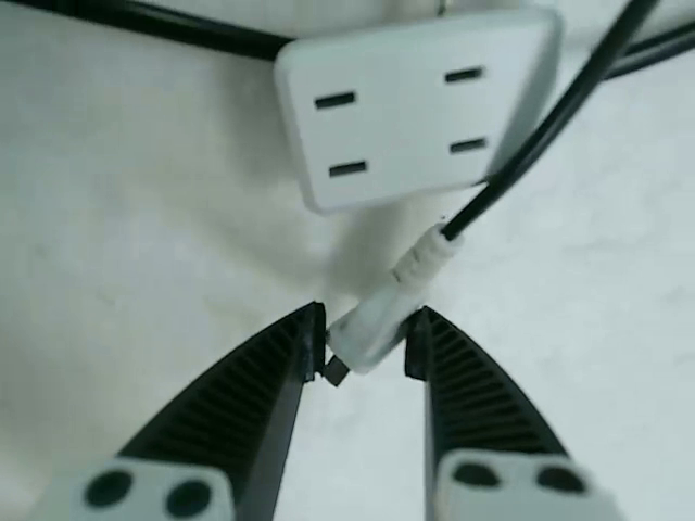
### For this photo, is the surface at (374, 99) or the white plug seen at (382, 313) closer to the camera?
the surface at (374, 99)

### Which of these two is further from the camera: the surface at (192, 370), the surface at (81, 172)?
the surface at (192, 370)

### From this vantage point, how far off is the outlet block seen at (418, 103)?
3.5 inches

